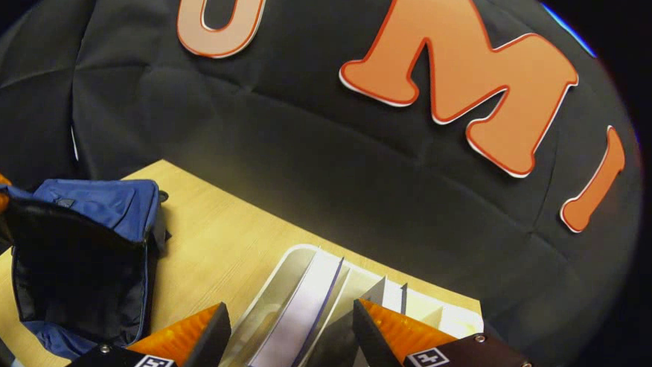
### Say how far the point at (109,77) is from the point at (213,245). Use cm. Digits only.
51.6

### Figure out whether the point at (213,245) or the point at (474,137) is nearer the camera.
point at (474,137)

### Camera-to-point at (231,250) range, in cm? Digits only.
44.0

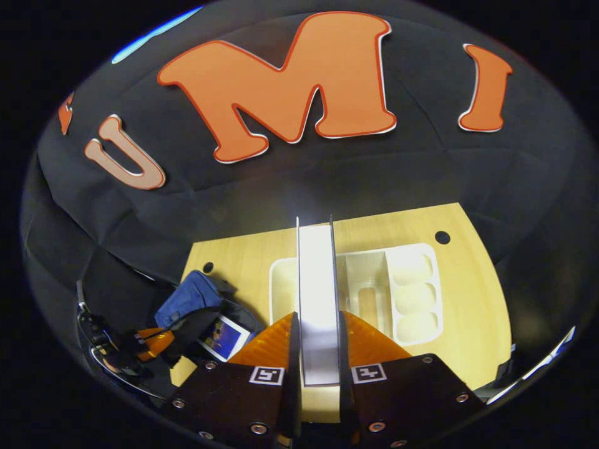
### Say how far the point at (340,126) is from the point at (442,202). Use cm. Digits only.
49.7

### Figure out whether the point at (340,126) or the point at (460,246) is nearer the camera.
point at (340,126)

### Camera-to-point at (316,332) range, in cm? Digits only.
12.6

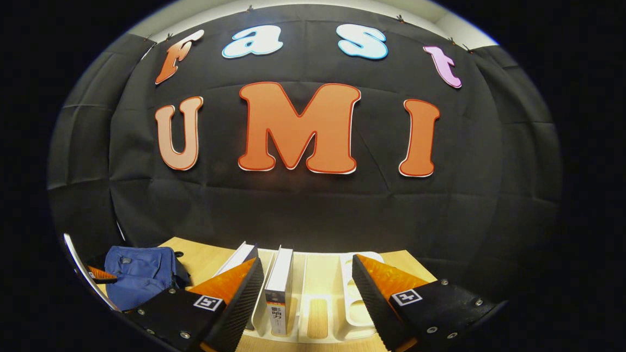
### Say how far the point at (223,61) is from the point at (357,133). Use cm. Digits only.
55.9

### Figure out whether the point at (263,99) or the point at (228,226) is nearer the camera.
point at (263,99)

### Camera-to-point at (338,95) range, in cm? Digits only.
45.4

